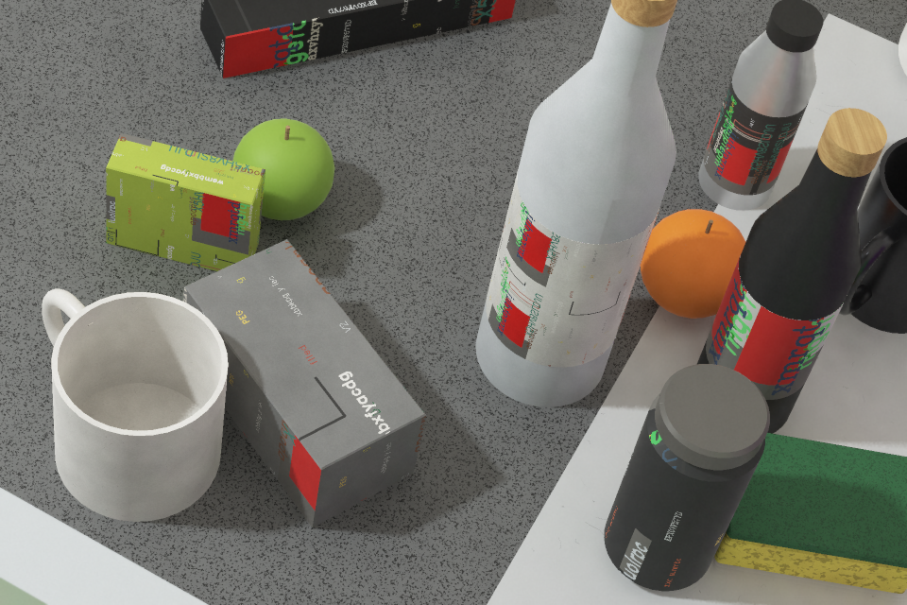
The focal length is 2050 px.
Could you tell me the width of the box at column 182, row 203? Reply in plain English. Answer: Best guess: 8.8 cm.
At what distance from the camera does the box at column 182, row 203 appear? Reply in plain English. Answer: 114.4 cm or so.
